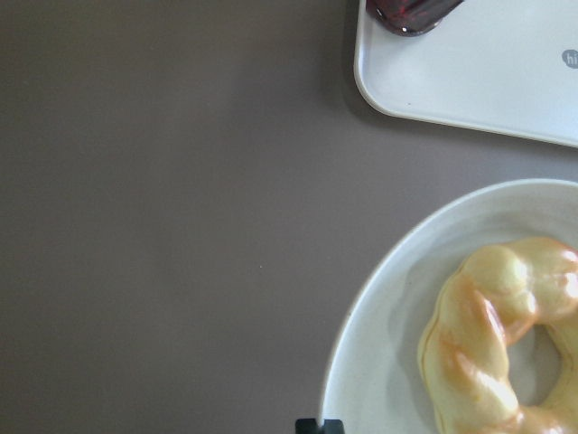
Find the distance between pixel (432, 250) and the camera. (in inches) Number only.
7.0

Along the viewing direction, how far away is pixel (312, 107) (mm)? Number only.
302

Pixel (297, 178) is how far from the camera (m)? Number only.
0.298

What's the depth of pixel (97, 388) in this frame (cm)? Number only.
26.3

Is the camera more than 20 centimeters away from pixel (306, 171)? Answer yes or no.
yes

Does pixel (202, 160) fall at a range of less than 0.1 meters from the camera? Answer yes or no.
no

